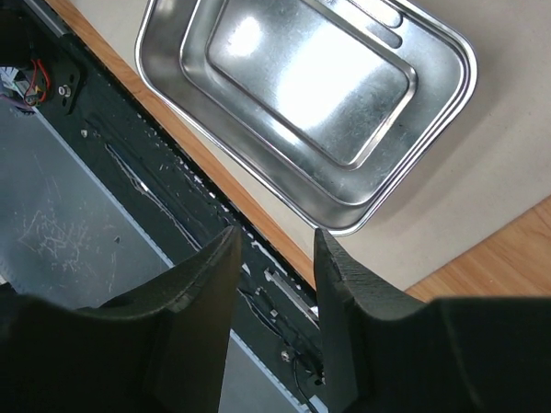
Input: For alignment with the shiny steel tray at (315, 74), what lateral step should the arm take?
Output: 2.5 cm to the right
Input: How far is it, along the gripper's heading, from the fingertips to the shiny steel tray?
Output: 17.1 cm
